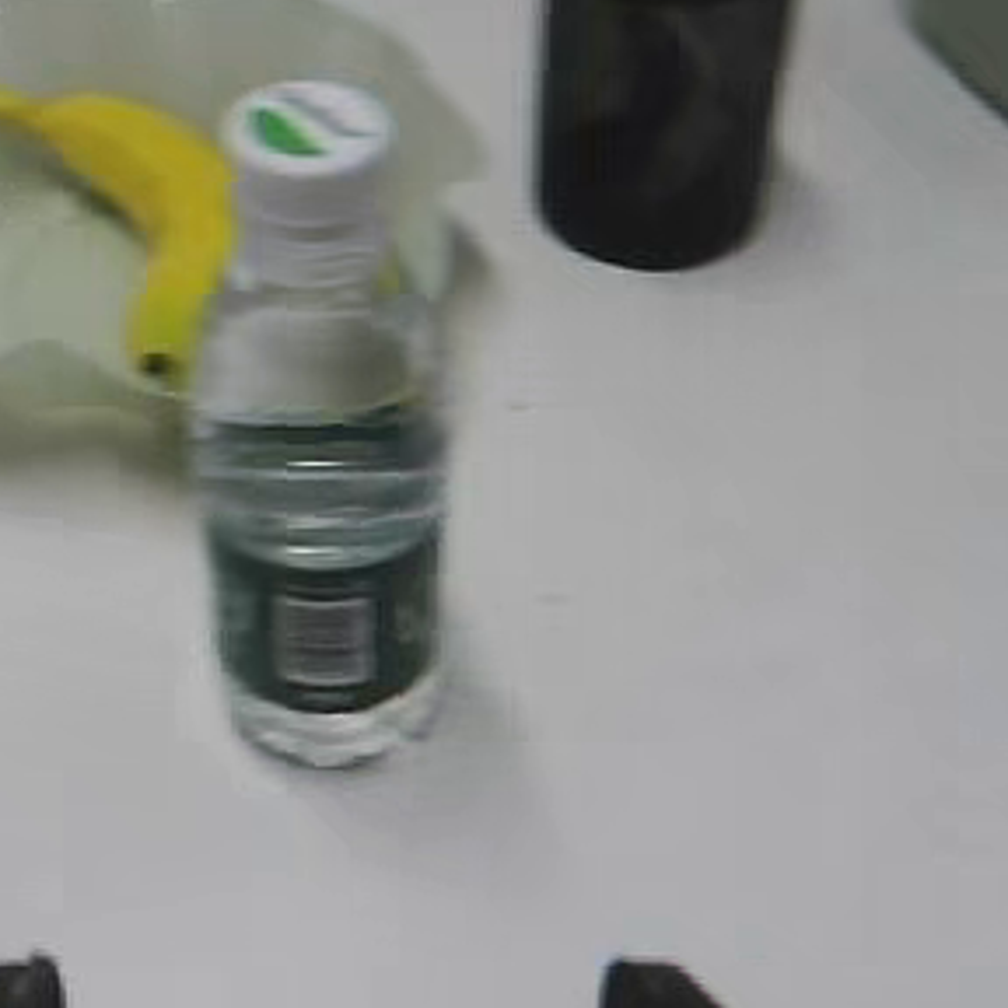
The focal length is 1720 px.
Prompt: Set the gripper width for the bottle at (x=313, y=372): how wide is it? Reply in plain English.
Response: The bottle at (x=313, y=372) has a width of 5.1 cm.

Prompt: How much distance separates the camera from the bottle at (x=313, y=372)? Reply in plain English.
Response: The bottle at (x=313, y=372) appears at a camera distance of 34.6 cm.

